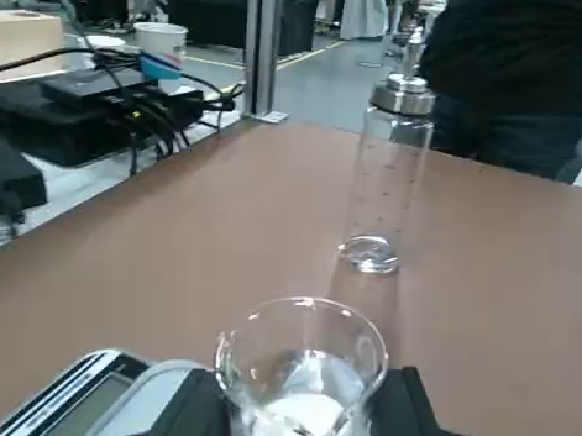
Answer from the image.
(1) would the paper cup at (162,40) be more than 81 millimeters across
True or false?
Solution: False.
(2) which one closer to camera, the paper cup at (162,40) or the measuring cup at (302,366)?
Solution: measuring cup
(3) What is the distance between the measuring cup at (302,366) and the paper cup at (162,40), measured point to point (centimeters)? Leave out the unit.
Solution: 64.9
